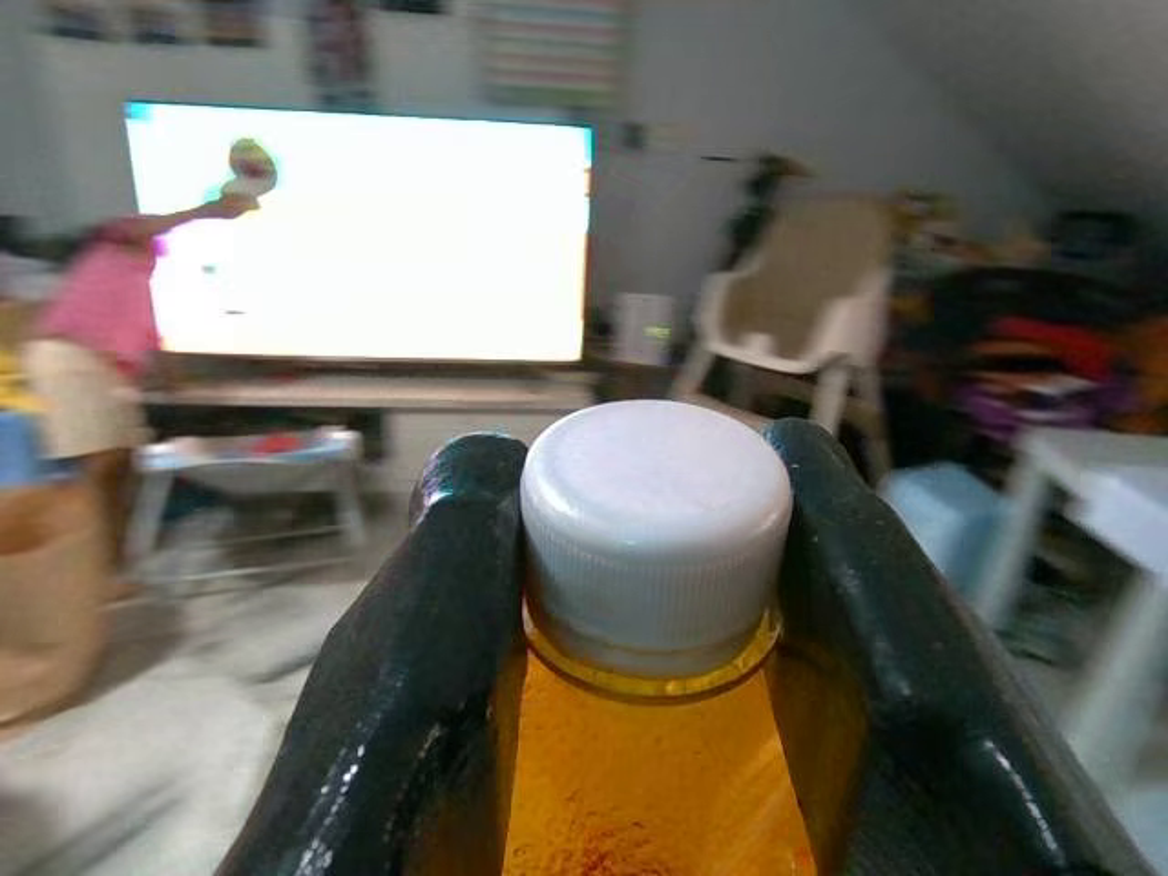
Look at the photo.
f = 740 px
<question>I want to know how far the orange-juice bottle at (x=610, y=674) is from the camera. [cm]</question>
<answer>It's roughly 7.4 cm from the lens.</answer>
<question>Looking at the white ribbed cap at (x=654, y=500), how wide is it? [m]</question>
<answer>0.025 m wide.</answer>
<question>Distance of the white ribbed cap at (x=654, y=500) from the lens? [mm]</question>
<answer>Roughly 70 mm from the viewpoint.</answer>
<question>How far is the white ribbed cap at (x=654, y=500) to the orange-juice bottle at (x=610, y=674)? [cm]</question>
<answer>Somewhere around 1.9 cm.</answer>
